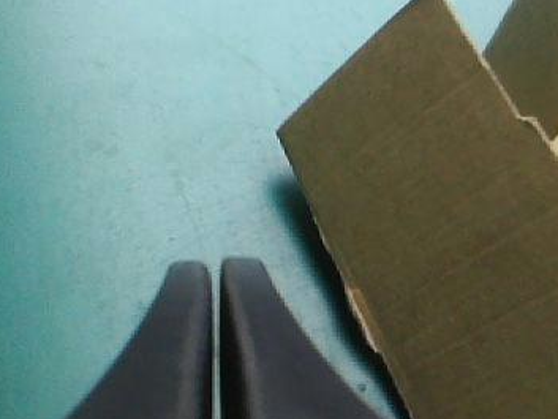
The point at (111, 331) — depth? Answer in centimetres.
32.3 cm, roughly.

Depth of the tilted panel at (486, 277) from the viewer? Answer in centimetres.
I'd estimate 27.0 cm.

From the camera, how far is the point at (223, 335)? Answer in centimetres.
Approximately 10.4 cm.

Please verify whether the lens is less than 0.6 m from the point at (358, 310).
Yes

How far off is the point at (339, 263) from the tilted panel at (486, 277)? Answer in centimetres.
Approximately 6.5 cm.

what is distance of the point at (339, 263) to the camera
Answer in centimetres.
It's about 31.8 cm away.

